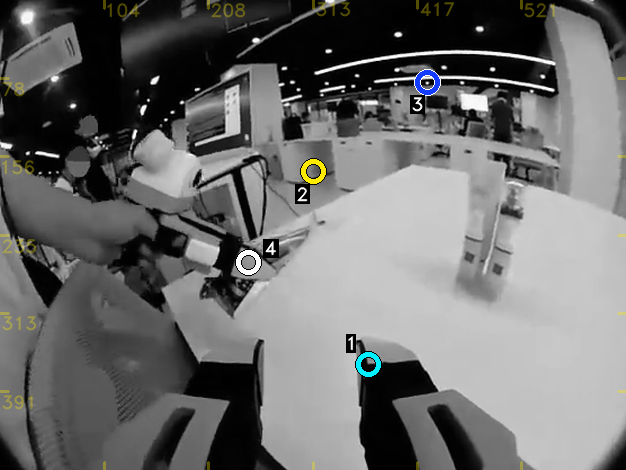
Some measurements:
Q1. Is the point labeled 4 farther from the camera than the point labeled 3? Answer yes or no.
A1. No.

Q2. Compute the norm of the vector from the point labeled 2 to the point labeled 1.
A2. 4.00 m.

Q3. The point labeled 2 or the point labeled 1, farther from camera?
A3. The point labeled 2.

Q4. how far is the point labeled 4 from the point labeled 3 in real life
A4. 6.53 m.

